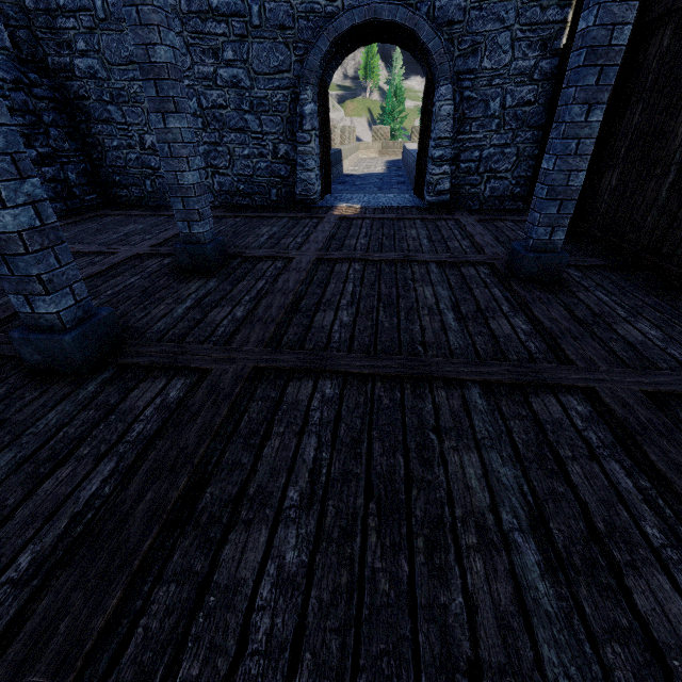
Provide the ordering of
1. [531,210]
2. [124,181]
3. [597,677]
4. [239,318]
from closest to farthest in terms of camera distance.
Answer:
1. [597,677]
2. [239,318]
3. [531,210]
4. [124,181]

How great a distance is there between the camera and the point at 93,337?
286 cm

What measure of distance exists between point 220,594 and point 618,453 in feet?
7.72

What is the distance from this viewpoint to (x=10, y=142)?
87.6 inches

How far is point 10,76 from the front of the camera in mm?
7195

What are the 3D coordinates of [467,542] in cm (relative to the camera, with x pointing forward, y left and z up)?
(165, -61, -98)

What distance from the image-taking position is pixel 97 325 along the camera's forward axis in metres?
2.90

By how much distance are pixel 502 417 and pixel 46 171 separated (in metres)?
10.6

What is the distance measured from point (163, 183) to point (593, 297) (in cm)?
1016

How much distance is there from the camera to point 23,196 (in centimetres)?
232

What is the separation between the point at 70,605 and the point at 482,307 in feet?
12.9

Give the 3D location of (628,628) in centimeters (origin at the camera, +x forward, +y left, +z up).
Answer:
(136, -115, -115)

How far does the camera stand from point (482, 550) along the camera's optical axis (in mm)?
1624

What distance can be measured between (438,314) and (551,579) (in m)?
2.57

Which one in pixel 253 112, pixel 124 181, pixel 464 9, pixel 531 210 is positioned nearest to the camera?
pixel 531 210

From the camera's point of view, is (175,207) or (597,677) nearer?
(597,677)

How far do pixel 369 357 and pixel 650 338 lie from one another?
273 centimetres

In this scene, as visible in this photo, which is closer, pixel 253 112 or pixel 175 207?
pixel 175 207

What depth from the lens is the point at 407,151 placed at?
15.7 m

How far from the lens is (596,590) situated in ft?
4.84

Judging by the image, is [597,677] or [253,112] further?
[253,112]

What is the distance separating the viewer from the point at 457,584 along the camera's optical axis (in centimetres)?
150

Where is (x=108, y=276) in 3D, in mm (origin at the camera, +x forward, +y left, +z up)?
(4820, 3291, 911)
